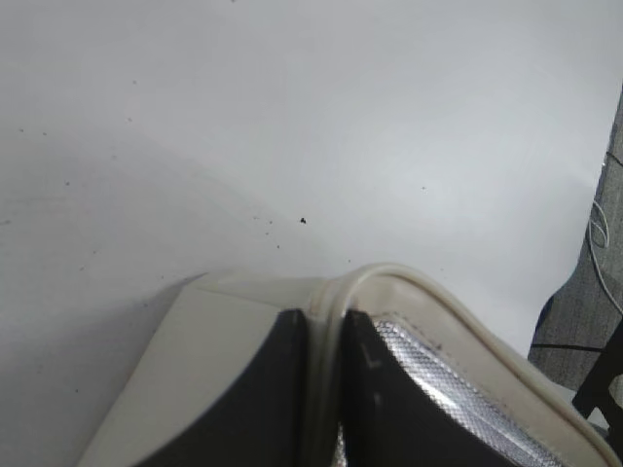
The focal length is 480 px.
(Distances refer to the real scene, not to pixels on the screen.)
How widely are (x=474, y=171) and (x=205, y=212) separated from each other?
0.188 metres

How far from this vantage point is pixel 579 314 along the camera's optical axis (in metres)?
1.470

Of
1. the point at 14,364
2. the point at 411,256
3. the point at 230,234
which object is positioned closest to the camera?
the point at 14,364

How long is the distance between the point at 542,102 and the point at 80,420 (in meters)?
0.363

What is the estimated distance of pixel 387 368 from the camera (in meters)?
0.089

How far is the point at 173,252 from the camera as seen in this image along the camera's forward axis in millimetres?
238

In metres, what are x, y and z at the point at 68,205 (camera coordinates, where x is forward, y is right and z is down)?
(0.220, -0.111, -0.005)

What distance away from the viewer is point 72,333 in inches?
8.49

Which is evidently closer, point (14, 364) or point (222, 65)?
point (14, 364)

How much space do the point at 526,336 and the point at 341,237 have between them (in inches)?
6.52

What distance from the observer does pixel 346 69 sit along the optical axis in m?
0.292

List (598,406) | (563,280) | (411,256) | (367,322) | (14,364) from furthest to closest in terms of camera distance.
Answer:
(598,406) > (563,280) > (411,256) > (14,364) > (367,322)

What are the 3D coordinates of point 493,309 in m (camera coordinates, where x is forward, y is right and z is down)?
(0.329, 0.124, 0.063)

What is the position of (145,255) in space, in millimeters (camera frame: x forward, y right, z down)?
(232, -80, 18)

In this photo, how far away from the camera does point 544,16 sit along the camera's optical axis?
0.375 meters

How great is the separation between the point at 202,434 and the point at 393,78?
27.5cm

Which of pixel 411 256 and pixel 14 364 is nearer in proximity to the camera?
pixel 14 364

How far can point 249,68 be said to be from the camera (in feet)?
0.867

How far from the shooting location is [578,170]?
0.378 metres

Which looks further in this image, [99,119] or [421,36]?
[421,36]

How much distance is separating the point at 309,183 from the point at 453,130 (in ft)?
0.382

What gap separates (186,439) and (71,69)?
210mm

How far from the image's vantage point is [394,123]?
11.96 inches
